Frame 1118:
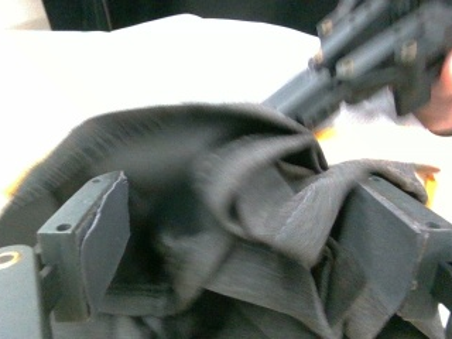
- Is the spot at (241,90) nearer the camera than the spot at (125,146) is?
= no
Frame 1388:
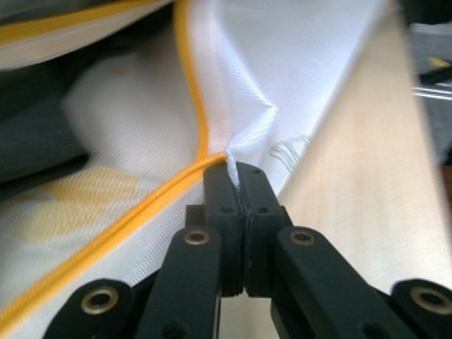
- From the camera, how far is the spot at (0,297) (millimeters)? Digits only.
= 104
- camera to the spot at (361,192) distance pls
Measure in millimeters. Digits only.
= 164
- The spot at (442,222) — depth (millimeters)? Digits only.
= 160
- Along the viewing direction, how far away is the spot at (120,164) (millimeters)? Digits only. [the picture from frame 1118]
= 102
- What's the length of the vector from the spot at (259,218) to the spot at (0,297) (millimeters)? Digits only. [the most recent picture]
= 100
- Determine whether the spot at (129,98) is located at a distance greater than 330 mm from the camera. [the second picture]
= no
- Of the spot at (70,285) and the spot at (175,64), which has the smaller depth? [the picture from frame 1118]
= spot at (70,285)
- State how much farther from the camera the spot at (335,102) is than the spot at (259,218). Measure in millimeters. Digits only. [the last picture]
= 113
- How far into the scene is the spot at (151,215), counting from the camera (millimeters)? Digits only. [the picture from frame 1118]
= 117
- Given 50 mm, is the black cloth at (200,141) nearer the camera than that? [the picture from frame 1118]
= no
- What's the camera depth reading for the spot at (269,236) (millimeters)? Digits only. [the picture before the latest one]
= 86
